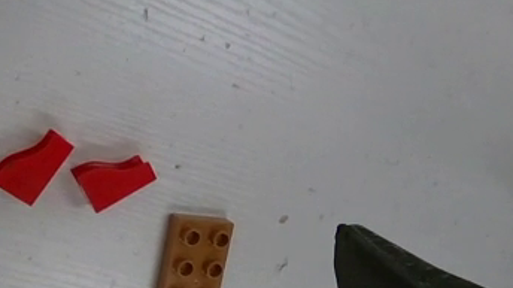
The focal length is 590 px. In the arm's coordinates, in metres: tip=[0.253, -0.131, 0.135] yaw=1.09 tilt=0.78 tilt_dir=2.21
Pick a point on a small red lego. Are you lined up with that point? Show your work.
Small red lego: pixel (24, 172)
Spot straight below the gripper: (66, 165)
Error right in the image ≈ -0.017 m
Error up in the image ≈ -0.001 m
Image right, in the arm's axes = (cos(yaw), sin(yaw)) = (cos(1.09), sin(1.09)) = (0.462, 0.887)
Image up, in the arm's axes = (-sin(yaw), cos(yaw)) = (-0.887, 0.462)
Move = error right × image right + error up × image up = -0.017 × (0.462, 0.887) + (-0.001) × (-0.887, 0.462) = (-0.007, -0.016) m
Goal = tip + move = (0.253, -0.131) + (-0.007, -0.016) = (0.246, -0.147) m
Distance to move = √((-0.007)² + (-0.016)²) = 0.017 m
Lined up (within 0.02 m)? 0.017 < 0.02, so yes
